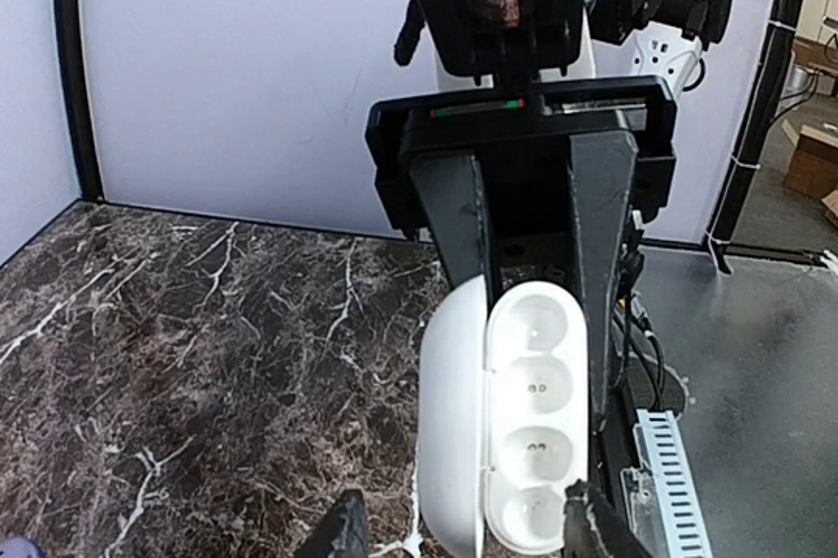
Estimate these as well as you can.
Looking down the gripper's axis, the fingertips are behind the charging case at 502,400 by 3 centimeters.
